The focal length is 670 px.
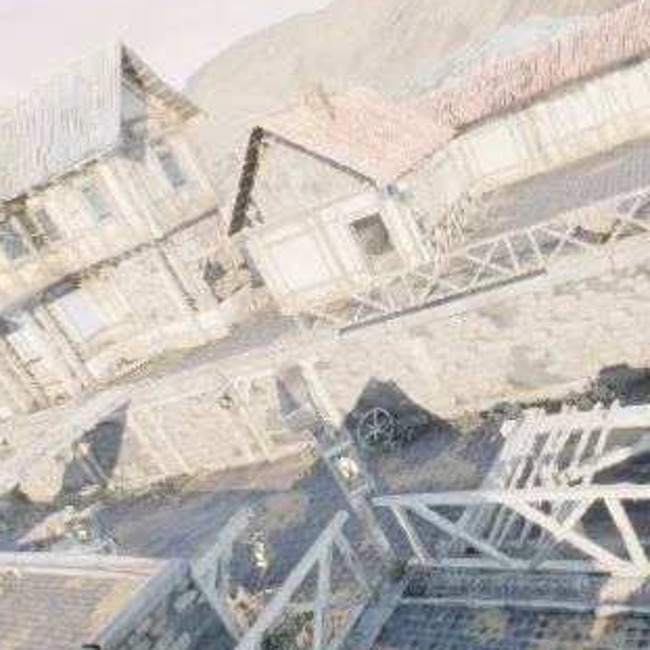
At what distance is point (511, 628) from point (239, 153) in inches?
2037

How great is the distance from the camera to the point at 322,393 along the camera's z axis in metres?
19.6

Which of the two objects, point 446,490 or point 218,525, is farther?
point 218,525

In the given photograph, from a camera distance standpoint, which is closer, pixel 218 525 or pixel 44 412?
pixel 218 525

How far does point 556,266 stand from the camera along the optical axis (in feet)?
49.5

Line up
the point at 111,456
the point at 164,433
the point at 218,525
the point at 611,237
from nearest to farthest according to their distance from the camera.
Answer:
the point at 611,237, the point at 218,525, the point at 164,433, the point at 111,456

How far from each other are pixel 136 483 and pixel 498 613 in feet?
65.6

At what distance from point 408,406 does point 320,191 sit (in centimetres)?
710

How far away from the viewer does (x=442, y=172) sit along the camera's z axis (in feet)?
75.5

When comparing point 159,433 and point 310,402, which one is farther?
point 159,433

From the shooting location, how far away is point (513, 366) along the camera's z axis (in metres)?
16.7

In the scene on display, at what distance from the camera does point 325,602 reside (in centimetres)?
712

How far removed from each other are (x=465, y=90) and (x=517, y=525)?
20995 mm

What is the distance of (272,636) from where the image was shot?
1334 centimetres

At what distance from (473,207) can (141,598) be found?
17.8 meters

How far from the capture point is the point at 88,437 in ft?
81.3

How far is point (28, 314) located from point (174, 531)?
978cm

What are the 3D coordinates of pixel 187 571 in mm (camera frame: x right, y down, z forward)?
(-2107, 3951, 11176)

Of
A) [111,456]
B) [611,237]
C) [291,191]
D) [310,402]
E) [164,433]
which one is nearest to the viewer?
[310,402]

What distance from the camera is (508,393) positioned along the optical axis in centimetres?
1714

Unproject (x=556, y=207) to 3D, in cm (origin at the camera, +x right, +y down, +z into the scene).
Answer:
(738, -372, 2033)

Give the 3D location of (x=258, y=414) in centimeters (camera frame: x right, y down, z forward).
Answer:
(-189, 277, 2112)

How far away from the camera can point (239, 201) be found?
2144 centimetres
